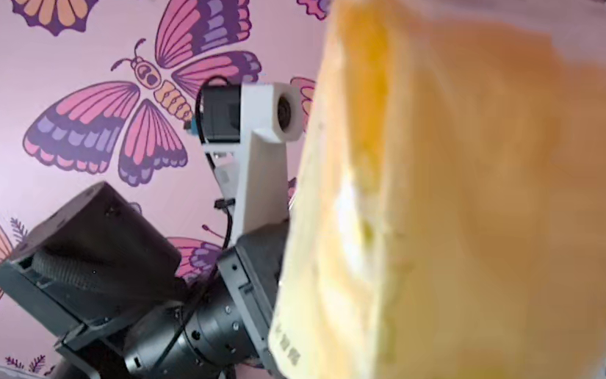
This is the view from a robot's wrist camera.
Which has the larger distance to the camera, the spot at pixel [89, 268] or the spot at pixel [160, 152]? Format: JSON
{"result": "spot at pixel [160, 152]"}
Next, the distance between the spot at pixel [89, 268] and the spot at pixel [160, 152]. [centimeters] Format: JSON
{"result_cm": 43.0}
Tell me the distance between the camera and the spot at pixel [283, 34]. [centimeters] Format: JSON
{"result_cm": 63.7}
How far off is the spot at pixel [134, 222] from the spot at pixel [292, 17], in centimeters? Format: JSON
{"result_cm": 40.9}
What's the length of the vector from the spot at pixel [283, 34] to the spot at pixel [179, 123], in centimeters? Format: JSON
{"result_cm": 16.5}
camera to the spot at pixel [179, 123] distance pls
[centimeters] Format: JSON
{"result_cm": 68.2}
